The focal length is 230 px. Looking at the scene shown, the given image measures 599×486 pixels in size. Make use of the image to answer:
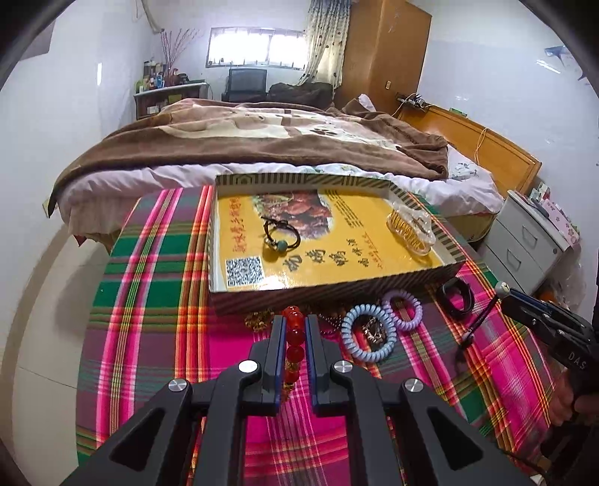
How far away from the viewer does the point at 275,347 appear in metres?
0.09

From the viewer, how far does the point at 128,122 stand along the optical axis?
1422 millimetres

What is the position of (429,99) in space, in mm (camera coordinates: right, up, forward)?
(1211, 1489, 1447)

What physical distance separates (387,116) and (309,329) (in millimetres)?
1934

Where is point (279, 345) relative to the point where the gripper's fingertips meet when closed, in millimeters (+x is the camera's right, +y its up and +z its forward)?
(-7, 1, -43)

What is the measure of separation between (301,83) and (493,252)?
95.57 inches

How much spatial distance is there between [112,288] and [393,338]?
293 millimetres

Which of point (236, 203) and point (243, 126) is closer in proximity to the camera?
point (236, 203)

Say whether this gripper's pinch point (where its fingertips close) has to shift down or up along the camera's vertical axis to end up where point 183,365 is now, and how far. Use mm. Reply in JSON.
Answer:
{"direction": "down", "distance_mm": 49}

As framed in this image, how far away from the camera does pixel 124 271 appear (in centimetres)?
20.9

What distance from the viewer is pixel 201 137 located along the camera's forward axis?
668 mm

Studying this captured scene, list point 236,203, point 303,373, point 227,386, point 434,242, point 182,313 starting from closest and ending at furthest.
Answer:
point 227,386 < point 303,373 < point 182,313 < point 434,242 < point 236,203

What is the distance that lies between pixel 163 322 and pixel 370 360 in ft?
0.62

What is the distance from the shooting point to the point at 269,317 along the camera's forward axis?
7.97 inches

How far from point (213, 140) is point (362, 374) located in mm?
811

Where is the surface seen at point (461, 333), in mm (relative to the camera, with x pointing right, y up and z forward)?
(194, -84, 212)

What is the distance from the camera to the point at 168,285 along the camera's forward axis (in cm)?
21.0

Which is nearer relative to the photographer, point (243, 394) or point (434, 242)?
point (243, 394)

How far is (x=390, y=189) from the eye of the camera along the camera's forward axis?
1.344 feet

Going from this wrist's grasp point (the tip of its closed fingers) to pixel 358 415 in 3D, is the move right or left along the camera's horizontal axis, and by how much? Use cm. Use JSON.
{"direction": "right", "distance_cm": 1.7}

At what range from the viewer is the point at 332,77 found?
6.477 ft

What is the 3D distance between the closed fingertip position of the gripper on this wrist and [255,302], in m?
0.07

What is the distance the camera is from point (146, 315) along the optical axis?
0.18m

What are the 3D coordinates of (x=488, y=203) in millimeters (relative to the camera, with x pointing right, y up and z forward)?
(909, 280, 787)

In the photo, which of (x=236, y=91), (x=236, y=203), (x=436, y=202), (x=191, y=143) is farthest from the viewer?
(x=236, y=91)

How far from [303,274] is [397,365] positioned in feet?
0.44
